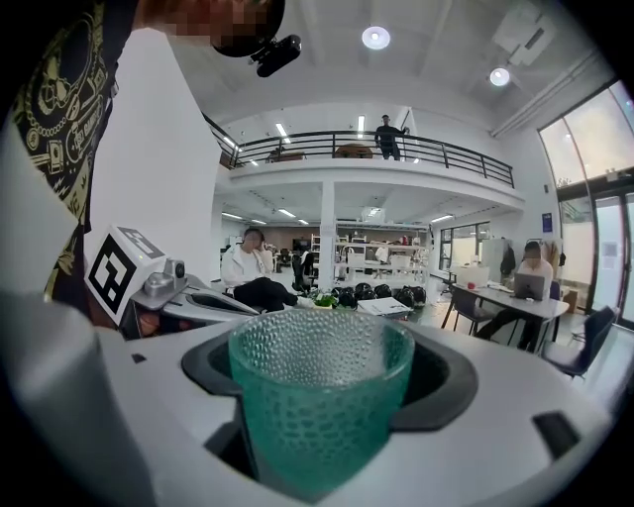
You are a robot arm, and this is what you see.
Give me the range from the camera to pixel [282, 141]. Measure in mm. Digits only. 3290
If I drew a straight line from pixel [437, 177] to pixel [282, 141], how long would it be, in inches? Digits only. 146.2
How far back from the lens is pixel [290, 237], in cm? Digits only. 753.5
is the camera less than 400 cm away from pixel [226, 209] nope
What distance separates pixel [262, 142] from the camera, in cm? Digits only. 314.6
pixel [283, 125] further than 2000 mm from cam yep
